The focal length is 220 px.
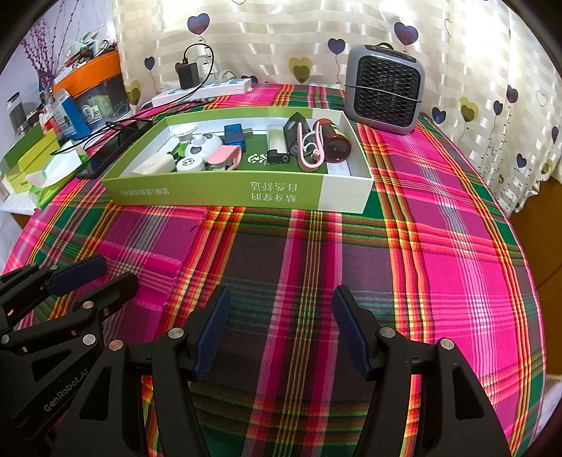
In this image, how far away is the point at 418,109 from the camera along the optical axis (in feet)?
0.75

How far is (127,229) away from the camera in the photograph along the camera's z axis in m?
0.16

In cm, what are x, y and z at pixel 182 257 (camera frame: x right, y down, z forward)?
(-6.9, 1.6, 14.1)

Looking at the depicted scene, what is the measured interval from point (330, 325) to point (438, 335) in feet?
0.25

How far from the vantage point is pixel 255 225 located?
0.16 meters

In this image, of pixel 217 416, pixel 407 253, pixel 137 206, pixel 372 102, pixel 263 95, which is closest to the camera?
pixel 217 416

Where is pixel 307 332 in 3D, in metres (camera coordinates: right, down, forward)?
(0.015, 0.053, 0.111)

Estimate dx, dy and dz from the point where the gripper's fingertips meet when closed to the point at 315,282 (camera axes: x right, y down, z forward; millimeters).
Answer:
(21, -8, 1)

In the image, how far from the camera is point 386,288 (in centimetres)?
12.5

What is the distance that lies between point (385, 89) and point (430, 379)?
1.051 ft

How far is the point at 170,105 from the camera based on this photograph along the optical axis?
40.0cm

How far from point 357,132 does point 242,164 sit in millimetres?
173

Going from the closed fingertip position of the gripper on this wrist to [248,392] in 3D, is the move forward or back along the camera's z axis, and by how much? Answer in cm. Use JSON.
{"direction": "back", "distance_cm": 4.0}

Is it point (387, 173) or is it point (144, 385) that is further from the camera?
point (387, 173)

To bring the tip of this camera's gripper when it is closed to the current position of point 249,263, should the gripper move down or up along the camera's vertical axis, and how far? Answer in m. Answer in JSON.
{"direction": "up", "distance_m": 0.019}

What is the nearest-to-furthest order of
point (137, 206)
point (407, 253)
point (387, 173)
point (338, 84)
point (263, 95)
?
point (407, 253) < point (137, 206) < point (387, 173) < point (263, 95) < point (338, 84)

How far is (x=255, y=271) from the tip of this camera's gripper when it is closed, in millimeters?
22

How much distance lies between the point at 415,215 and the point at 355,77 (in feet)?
0.69

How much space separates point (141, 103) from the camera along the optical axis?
43.1 centimetres

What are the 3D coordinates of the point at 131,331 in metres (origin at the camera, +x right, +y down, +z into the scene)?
(-0.096, 0.062, 0.105)

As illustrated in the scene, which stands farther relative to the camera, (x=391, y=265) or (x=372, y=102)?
(x=372, y=102)

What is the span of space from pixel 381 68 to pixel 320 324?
309 millimetres

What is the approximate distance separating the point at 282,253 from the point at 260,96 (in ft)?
1.25

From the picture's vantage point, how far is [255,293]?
12.6 centimetres

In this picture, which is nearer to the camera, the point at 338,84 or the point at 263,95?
the point at 263,95

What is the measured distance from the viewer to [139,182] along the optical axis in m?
0.15

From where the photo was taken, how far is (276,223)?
15.9 centimetres
